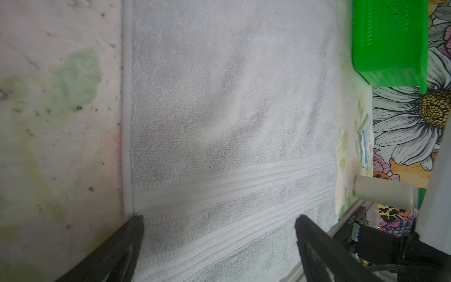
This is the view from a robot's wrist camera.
Query: Pushing the green basket at [389, 22] rightward: does that bring it nearer the image centre?
Result: no
Query: After spinning the image half a turn, is the green basket at [389, 22] on the left-hand side?
Result: yes
